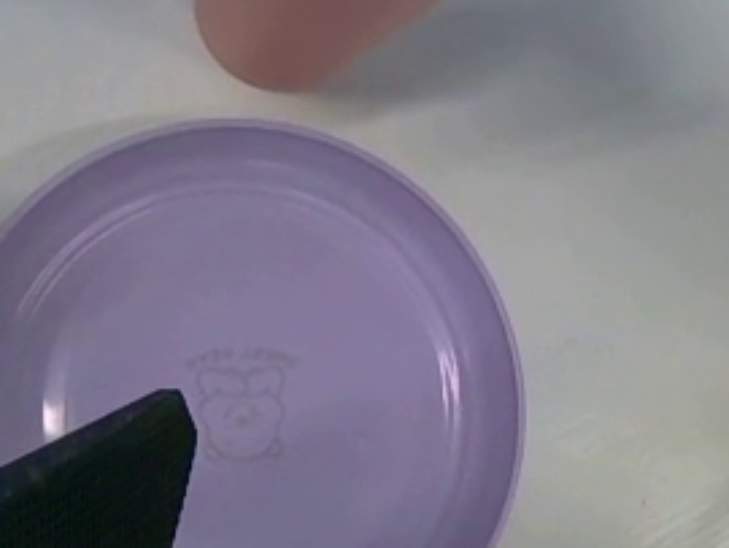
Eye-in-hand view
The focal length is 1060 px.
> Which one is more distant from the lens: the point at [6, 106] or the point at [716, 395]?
point at [716, 395]
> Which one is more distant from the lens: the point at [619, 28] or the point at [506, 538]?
point at [619, 28]
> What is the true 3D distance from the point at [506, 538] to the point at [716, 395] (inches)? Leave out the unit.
5
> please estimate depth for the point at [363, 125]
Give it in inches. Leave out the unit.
17
